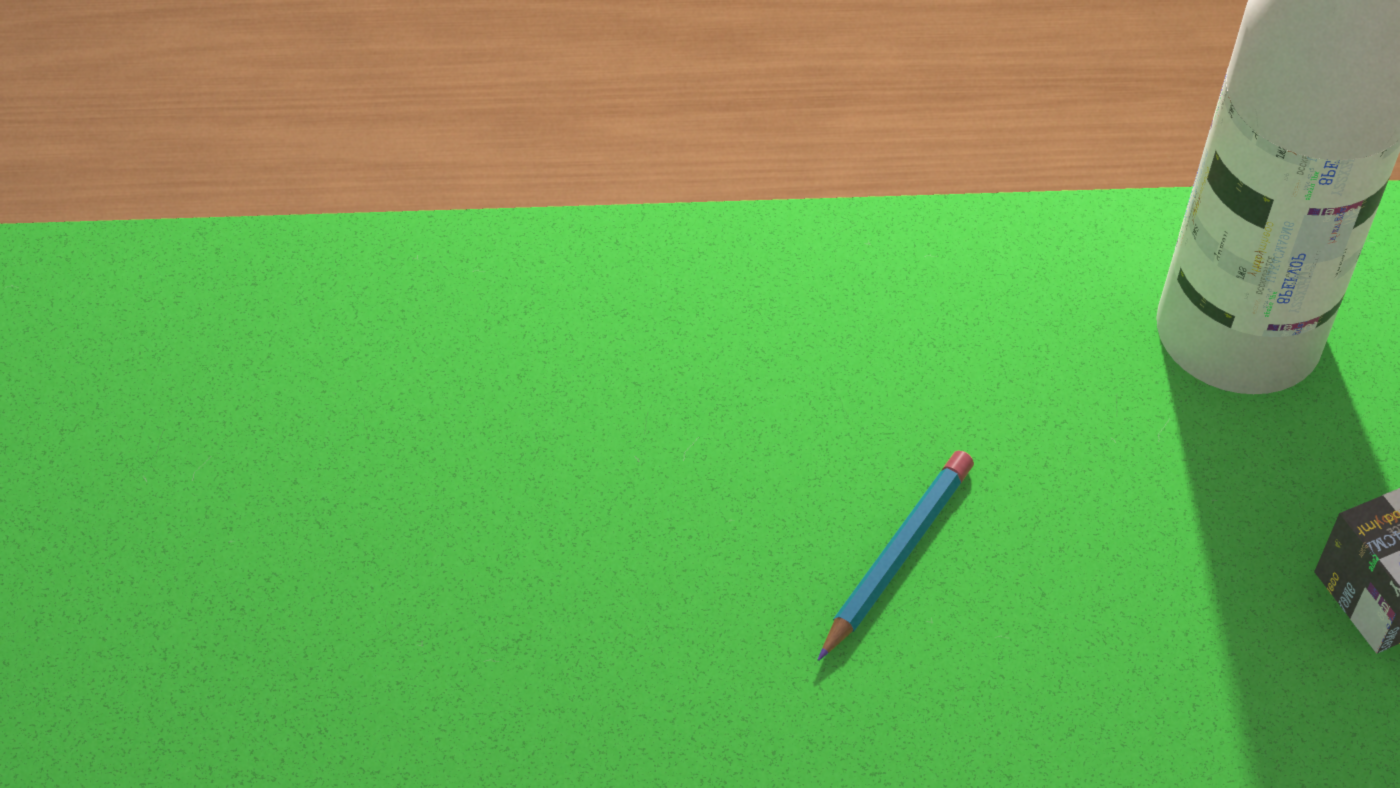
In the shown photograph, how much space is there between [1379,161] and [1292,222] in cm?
4.3

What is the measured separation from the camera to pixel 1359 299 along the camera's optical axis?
1114mm

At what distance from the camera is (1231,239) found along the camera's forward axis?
1.012 meters

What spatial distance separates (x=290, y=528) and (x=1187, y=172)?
1201mm

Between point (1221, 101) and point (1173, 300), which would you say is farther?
point (1173, 300)

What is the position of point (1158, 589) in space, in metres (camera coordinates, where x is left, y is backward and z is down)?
(-0.192, -1.009, 0.082)

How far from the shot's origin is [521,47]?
2.092 meters

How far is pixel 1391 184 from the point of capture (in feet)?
3.808

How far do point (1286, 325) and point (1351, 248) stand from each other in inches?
1.83

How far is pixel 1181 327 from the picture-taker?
107.1 cm

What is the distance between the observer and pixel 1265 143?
3.169ft

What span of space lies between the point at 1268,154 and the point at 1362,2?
0.259 feet

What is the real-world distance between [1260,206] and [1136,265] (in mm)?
136

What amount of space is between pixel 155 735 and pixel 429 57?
1211mm

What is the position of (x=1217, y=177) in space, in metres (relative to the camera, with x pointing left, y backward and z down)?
(-0.215, -1.003, -0.090)

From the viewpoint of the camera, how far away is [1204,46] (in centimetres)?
212.9

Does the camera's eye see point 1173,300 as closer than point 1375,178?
No

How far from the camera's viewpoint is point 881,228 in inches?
44.46

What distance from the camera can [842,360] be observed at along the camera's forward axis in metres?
1.079

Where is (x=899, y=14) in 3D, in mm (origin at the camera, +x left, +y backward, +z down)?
(-177, -2138, -336)
